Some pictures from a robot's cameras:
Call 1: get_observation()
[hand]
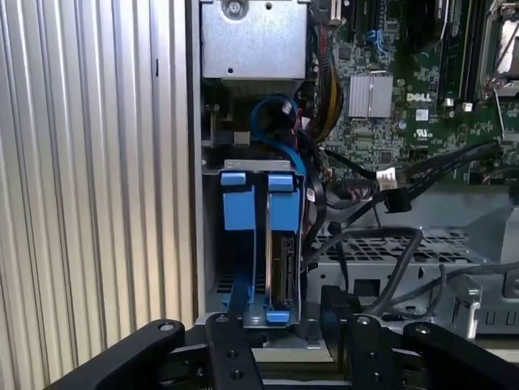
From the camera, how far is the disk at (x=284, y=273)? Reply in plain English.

From the look of it, the disk at (x=284, y=273) is 9.1 inches from the camera.

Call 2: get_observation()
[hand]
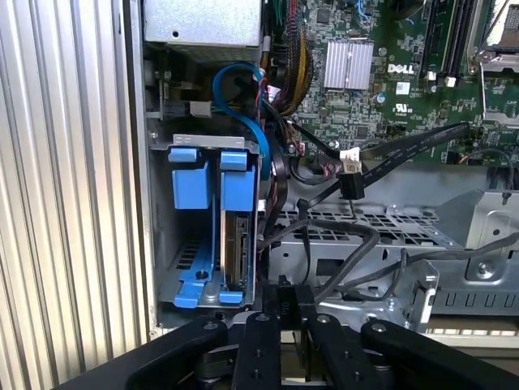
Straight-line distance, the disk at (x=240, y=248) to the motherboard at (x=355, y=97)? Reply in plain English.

The real-world distance between the disk at (x=240, y=248) and the motherboard at (x=355, y=97) is approximately 7.8 inches.

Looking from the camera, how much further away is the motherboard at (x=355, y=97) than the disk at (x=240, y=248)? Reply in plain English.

Along the optical axis, the motherboard at (x=355, y=97) is offset behind the disk at (x=240, y=248) by 3.8 inches.

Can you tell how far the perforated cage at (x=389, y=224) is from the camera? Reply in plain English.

The distance from the camera to the perforated cage at (x=389, y=224) is 13.2 inches.

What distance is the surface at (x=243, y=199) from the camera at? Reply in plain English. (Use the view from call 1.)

The depth of the surface at (x=243, y=199) is 8.6 inches.

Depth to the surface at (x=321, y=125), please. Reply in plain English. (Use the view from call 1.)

Seen from the camera, the surface at (x=321, y=125) lies at a depth of 11.0 inches.

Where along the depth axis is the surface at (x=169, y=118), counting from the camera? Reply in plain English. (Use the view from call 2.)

In camera coordinates, the surface at (x=169, y=118) has a depth of 8.5 inches.

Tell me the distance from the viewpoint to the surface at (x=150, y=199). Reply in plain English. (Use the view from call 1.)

Looking through the camera, the surface at (x=150, y=199) is about 14.8 inches away.

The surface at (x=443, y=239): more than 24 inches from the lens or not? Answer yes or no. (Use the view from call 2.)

No

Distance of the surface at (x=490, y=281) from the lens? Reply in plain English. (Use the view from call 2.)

Seen from the camera, the surface at (x=490, y=281) lies at a depth of 11.5 inches.

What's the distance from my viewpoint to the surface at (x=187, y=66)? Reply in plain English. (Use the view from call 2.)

The z-distance from the camera to the surface at (x=187, y=66) is 8.8 inches.

